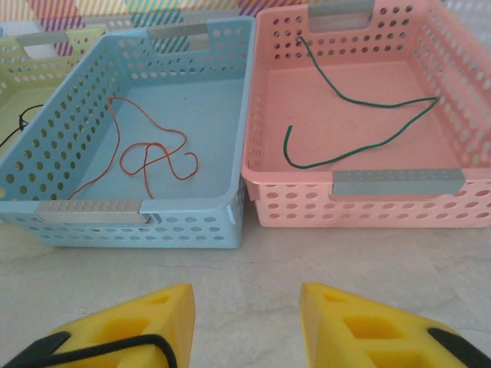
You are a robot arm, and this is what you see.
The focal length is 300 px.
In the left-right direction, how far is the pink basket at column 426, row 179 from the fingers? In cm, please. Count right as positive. 11.3
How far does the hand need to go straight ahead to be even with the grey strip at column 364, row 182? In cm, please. 10.6
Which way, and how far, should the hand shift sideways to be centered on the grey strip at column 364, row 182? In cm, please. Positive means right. 7.6
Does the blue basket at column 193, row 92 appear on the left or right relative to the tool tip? left
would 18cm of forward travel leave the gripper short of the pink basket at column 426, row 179 No
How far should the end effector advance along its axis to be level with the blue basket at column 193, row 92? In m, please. 0.371
